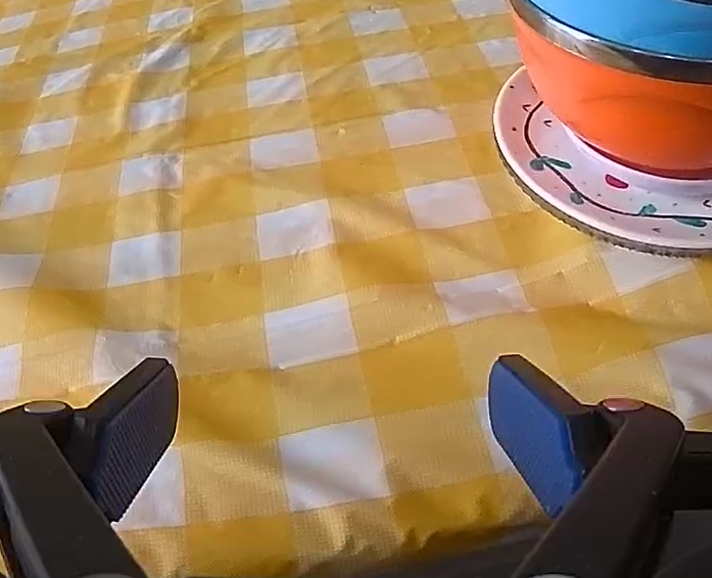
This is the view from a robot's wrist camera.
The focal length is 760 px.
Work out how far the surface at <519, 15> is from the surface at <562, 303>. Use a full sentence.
As the crow flies, the surface at <519, 15> to the surface at <562, 303> is 0.100 metres.

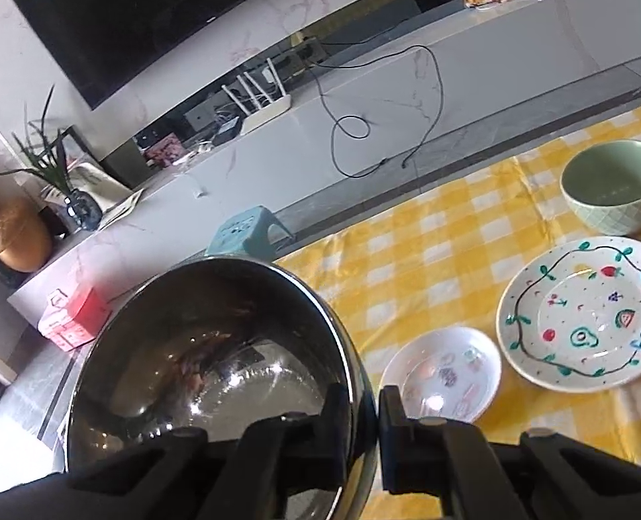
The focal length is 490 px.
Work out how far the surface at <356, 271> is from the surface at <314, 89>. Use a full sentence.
As the crow flies, the surface at <356, 271> to the surface at <314, 89> is 1.147 metres.

